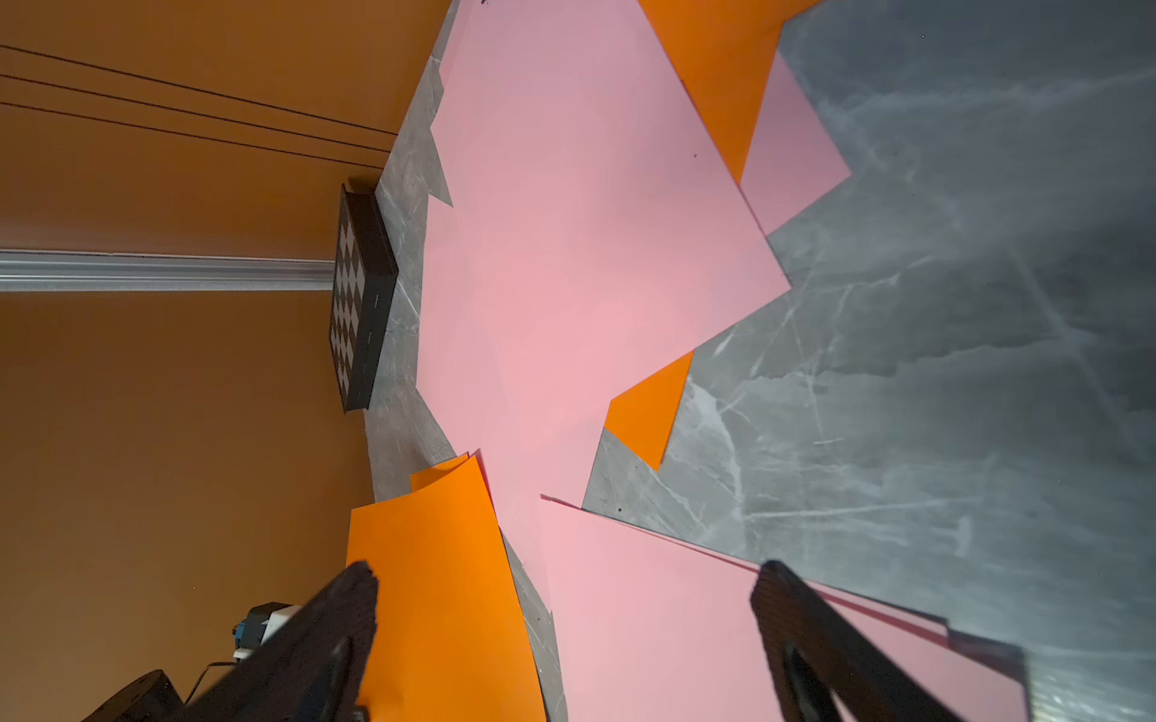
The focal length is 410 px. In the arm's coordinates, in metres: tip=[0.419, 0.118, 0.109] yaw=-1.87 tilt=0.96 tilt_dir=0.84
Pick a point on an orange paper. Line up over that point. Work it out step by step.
Orange paper: at (640, 419)
Going straight down, the gripper lands at: (773, 477)
Offset right in the image ≈ -0.067 m
Offset up in the image ≈ 0.007 m
Image right, in the arm's axes = (cos(yaw), sin(yaw)) = (cos(-1.87), sin(-1.87)) = (-0.295, -0.956)
Image up, in the arm's axes = (-sin(yaw), cos(yaw)) = (0.956, -0.295)
Move = offset right × image right + offset up × image up = -0.067 × (-0.295, -0.956) + 0.007 × (0.956, -0.295) = (0.026, 0.062) m
New position = tip + move = (0.419, 0.118) + (0.026, 0.062) = (0.445, 0.180) m
Length of the move = √(0.026² + 0.062²) = 0.067 m
Lined up before moving (within 0.02 m)? 0.067 ≥ 0.02, so no
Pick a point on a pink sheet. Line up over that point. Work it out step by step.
Pink sheet: at (660, 645)
Going straight down, the gripper lands at: (773, 477)
Offset right in the image ≈ -0.052 m
Offset up in the image ≈ -0.101 m
Image right, in the arm's axes = (cos(yaw), sin(yaw)) = (cos(-1.87), sin(-1.87)) = (-0.295, -0.956)
Image up, in the arm's axes = (-sin(yaw), cos(yaw)) = (0.956, -0.295)
Move = offset right × image right + offset up × image up = -0.052 × (-0.295, -0.956) + (-0.101) × (0.956, -0.295) = (-0.081, 0.080) m
New position = tip + move = (0.419, 0.118) + (-0.081, 0.080) = (0.338, 0.198) m
Length of the move = √((-0.081)² + 0.080²) = 0.114 m
Lined up before moving (within 0.02 m)? 0.114 ≥ 0.02, so no
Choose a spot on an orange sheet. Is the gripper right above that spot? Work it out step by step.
Orange sheet: at (451, 657)
Going straight down, the gripper lands at: (773, 477)
Offset right in the image ≈ -0.250 m
Offset up in the image ≈ -0.229 m
Image right, in the arm's axes = (cos(yaw), sin(yaw)) = (cos(-1.87), sin(-1.87)) = (-0.295, -0.956)
Image up, in the arm's axes = (-sin(yaw), cos(yaw)) = (0.956, -0.295)
Move = offset right × image right + offset up × image up = -0.250 × (-0.295, -0.956) + (-0.229) × (0.956, -0.295) = (-0.145, 0.307) m
New position = tip + move = (0.419, 0.118) + (-0.145, 0.307) = (0.274, 0.425) m
Length of the move = √((-0.145)² + 0.307²) = 0.340 m
Lined up (within 0.02 m)? 0.340 ≥ 0.02, so no
